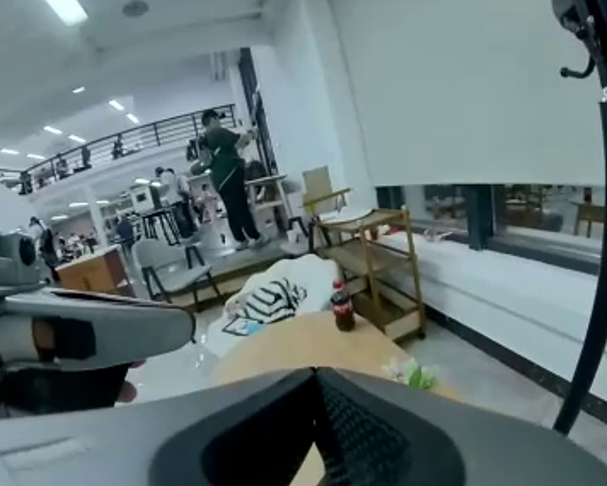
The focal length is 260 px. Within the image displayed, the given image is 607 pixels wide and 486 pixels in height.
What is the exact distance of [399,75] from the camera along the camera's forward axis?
1272 millimetres

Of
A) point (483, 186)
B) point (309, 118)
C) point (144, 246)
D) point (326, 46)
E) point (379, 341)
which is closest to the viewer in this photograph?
point (379, 341)

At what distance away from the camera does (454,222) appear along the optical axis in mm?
1497

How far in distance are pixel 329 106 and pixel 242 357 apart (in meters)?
1.744

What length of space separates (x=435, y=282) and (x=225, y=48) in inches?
120.82

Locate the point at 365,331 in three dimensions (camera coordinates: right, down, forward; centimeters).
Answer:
(18.8, 27.1, 74.7)

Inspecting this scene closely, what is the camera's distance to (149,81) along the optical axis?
4.463m

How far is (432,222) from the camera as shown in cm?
168.3

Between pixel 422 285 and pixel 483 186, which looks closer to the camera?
pixel 483 186

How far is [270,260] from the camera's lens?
261.5 centimetres

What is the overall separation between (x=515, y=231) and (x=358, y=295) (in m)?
1.045

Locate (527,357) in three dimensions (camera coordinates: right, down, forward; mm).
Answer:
(890, 458, 772)

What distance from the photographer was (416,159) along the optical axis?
1.392 meters

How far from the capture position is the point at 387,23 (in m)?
1.176

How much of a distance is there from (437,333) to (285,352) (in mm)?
924

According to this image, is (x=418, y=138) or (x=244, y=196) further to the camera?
(x=244, y=196)

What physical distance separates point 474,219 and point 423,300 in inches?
21.26

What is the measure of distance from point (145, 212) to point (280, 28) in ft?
12.160

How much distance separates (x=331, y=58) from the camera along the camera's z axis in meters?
1.697

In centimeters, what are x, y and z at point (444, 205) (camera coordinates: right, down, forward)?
(92.7, -25.1, 155.9)

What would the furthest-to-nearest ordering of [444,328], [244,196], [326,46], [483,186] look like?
[244,196] → [326,46] → [444,328] → [483,186]

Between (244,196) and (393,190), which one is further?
(244,196)

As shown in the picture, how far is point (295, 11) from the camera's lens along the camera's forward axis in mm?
1721
